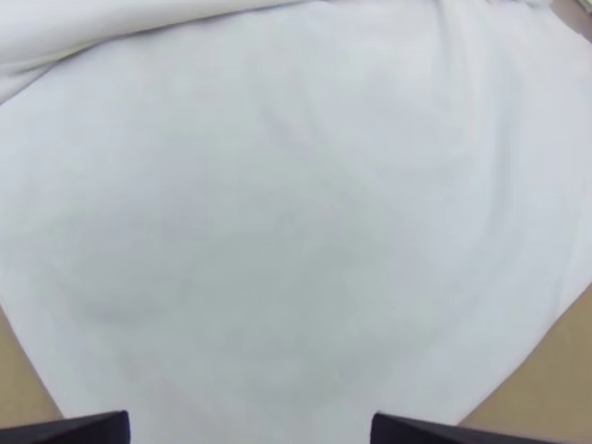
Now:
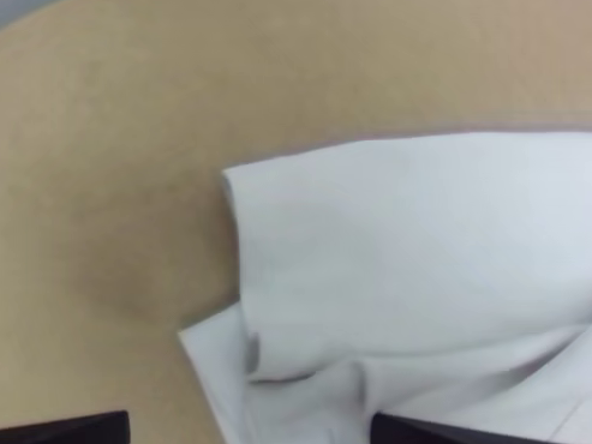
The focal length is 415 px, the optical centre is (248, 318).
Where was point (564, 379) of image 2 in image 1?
[242, 48]
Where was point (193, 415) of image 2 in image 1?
out of view
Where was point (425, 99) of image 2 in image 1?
out of view
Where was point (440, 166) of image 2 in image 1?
out of view
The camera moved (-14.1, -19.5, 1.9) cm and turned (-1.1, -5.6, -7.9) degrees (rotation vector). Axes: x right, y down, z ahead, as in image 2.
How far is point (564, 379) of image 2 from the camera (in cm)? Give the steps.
Match in image 1: (242, 48)
Lens distortion: too large to triangulate
Estimated depth ~ 18.3 cm
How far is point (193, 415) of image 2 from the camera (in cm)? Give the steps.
Match in image 1: out of view, so can't triangulate
Estimated depth ~ 16.7 cm
